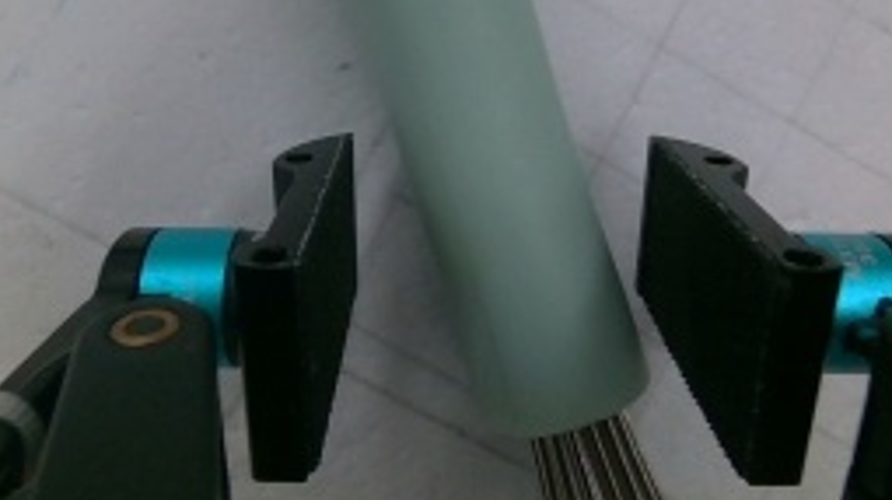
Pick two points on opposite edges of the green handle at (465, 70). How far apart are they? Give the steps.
Physical size: about 2.2 cm
Edges: (382, 97), (542, 47)
Size in the image = sqrt((542 - 382)^2 + (97 - 47)^2) = 168 px
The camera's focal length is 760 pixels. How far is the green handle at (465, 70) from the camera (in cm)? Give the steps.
Distance = focal length * physical size / size in the image = 760 * 2.2 / 168 = 10.0 cm
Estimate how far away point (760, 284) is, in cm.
6.9
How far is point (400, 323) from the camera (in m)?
0.113
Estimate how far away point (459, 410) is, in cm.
11.4
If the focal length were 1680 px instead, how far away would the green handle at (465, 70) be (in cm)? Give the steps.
Distance = focal length * physical size / size in the image = 1680 * 2.2 / 168 = 22.0 cm
